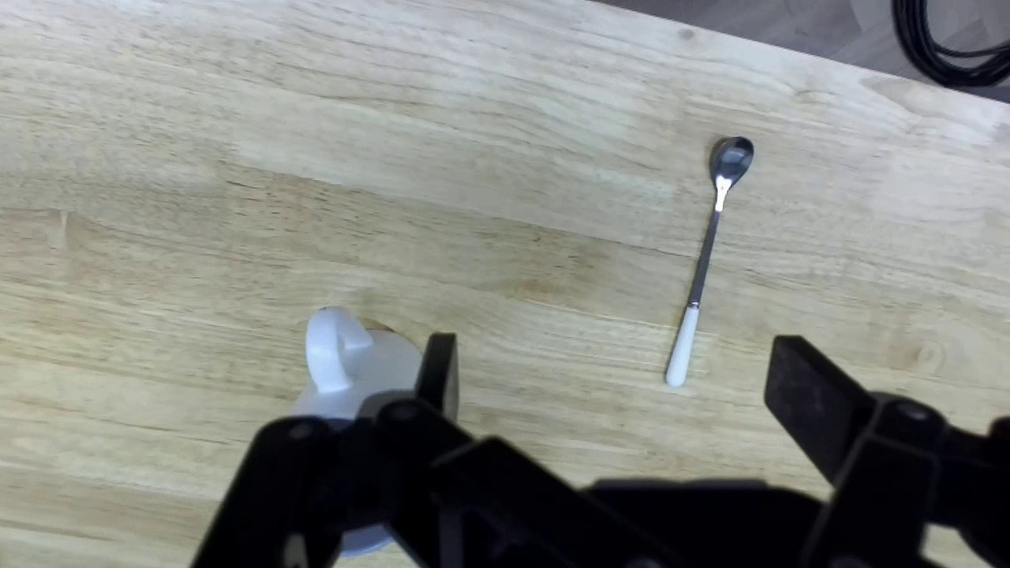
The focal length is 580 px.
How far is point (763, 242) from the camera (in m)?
0.39
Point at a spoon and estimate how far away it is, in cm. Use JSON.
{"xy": [735, 151], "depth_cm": 36.3}
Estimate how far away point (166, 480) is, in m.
0.43
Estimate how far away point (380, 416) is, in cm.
11.4
